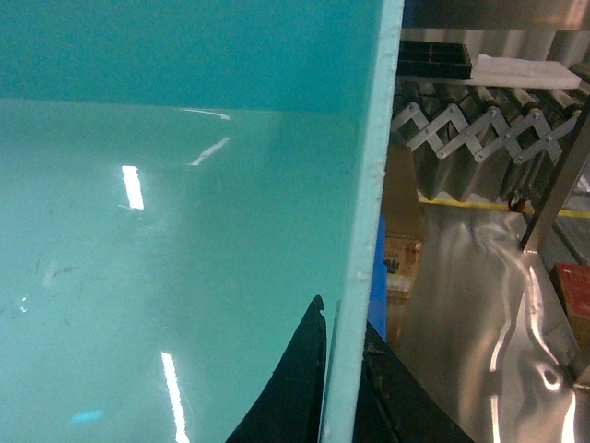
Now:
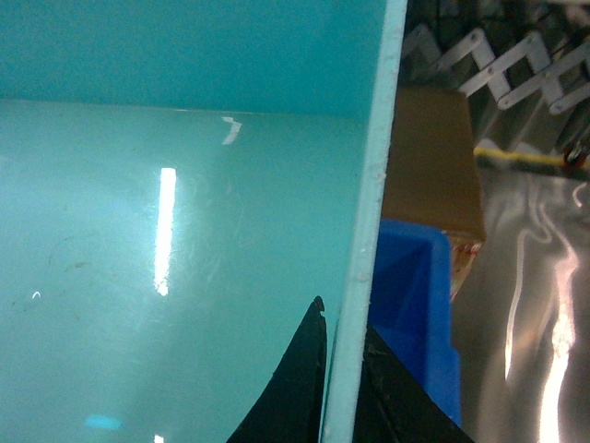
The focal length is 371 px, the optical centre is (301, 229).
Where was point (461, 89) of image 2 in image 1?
[407, 144]
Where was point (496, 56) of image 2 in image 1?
[429, 121]
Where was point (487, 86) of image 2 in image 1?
[427, 142]
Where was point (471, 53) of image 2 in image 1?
[412, 119]
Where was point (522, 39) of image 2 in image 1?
[446, 108]
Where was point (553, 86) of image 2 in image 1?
[474, 141]
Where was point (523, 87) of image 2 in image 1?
[453, 142]
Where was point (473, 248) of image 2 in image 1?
[416, 247]
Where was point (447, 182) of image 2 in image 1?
[397, 205]
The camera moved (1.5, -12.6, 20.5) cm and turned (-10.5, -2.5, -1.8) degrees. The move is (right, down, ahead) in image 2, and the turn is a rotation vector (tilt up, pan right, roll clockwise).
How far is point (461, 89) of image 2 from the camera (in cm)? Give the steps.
Match in image 1: (407, 144)
Lens distortion: small
Without the rotation = (407, 144) rotated by (10.5, 2.5, 1.8) degrees = (436, 71)
Disparity in x = 436 − 461 = -25 px
Pixels from centre = 436 − 301 = 135 px
Depth = (focal length × move right − pixels from centre × move ahead) ÷ disparity = (371 × 1.5 − 135 × 20.5) ÷ (-25) = (556.5 − 2767.5) ÷ (-25) = -2211 ÷ (-25) = 88.4 cm
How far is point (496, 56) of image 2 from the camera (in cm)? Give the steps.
Match in image 1: (429, 121)
Lens distortion: small
Without the rotation = (429, 121) rotated by (10.5, 2.5, 1.8) degrees = (463, 44)
Disparity in x = 463 − 496 = -33 px
Pixels from centre = 463 − 301 = 162 px
Depth = (focal length × move right − pixels from centre × move ahead) ÷ disparity = (371 × 1.5 − 162 × 20.5) ÷ (-33) = (556.5 − 3321) ÷ (-33) = -2764.5 ÷ (-33) = 83.8 cm
